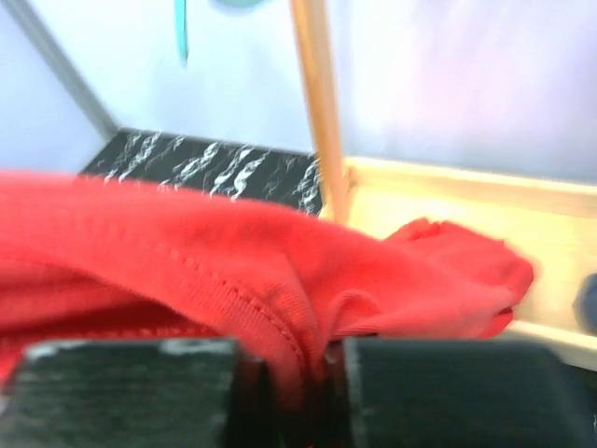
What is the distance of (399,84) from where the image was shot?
522mm

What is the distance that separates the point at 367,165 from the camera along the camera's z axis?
22.93 inches

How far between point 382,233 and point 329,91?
0.255 meters

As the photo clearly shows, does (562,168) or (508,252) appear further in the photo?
(562,168)

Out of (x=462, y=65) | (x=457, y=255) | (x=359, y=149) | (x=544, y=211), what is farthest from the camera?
(x=359, y=149)

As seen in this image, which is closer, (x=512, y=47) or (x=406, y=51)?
(x=512, y=47)

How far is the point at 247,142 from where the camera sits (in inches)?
29.17

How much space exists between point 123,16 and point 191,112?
19.2 centimetres

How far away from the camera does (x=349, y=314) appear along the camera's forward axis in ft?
0.312

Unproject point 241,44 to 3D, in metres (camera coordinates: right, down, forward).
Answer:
(-0.094, -0.283, 0.560)

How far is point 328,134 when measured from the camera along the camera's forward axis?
396 millimetres

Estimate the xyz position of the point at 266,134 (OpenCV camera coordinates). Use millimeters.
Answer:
(-69, -179, 704)

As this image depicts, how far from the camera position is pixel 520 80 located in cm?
46.0

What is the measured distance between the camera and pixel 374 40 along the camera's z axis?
0.484 meters

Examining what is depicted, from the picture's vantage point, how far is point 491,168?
22.99 inches

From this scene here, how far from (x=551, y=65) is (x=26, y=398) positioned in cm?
55.8

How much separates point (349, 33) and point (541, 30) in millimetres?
225

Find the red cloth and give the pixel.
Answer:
[187, 252]
